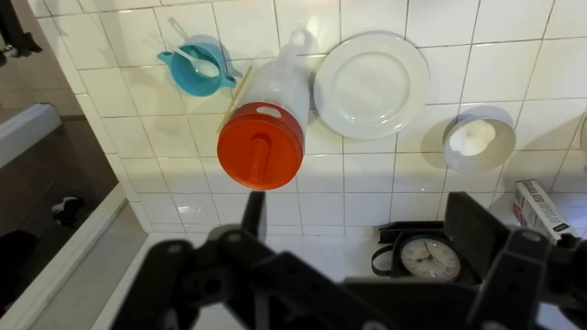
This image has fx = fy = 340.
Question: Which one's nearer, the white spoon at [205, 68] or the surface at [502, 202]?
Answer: The white spoon at [205, 68]

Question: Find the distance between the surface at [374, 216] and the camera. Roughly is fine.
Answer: 85 centimetres

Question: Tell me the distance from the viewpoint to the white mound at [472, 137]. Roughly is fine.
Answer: 67 centimetres

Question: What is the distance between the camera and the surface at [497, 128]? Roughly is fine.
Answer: 64 centimetres

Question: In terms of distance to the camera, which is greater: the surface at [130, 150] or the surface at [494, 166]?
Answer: The surface at [130, 150]

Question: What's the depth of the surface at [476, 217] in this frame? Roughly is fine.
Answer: 14 centimetres

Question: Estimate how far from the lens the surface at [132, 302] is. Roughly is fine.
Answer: 8 centimetres

